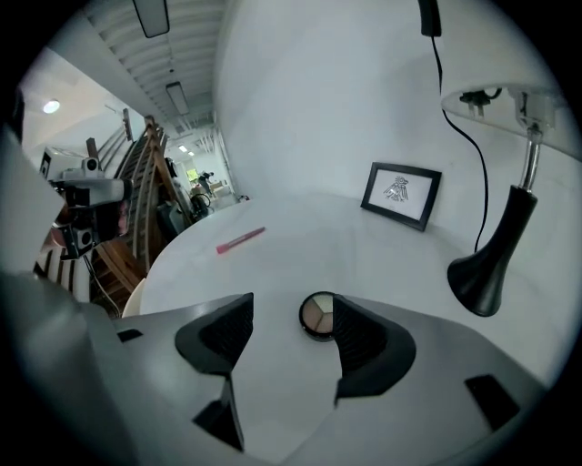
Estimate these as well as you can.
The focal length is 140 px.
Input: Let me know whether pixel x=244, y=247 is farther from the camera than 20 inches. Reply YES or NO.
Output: NO
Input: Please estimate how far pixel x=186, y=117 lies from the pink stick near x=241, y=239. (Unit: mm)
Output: 4203 millimetres
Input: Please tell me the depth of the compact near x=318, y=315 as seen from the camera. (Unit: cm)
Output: 11.8 centimetres
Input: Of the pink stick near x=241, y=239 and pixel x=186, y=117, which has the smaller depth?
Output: the pink stick near x=241, y=239
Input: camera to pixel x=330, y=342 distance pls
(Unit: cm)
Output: 10.9 centimetres
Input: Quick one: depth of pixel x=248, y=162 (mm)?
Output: 1250 millimetres
